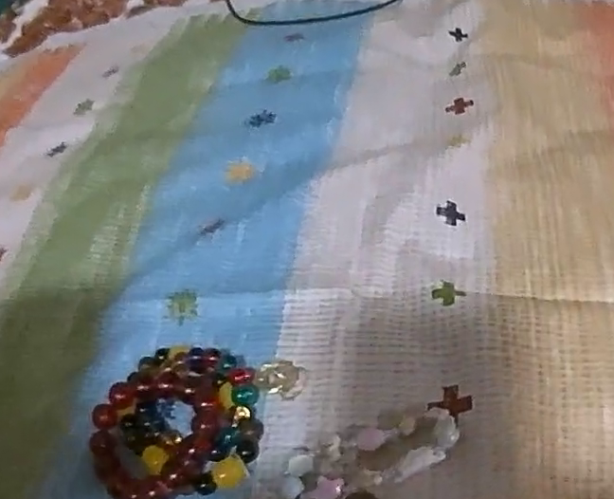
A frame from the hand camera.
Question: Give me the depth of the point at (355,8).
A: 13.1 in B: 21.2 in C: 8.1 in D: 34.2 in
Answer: B

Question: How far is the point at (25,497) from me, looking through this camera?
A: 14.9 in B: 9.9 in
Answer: B

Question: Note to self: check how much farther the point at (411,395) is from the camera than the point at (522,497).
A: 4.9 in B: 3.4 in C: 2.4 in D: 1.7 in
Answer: D

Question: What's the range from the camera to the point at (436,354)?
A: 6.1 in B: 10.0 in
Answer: B

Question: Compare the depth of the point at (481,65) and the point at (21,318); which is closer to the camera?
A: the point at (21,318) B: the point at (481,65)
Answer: A

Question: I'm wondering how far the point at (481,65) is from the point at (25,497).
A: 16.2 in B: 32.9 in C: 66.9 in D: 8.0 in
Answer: A

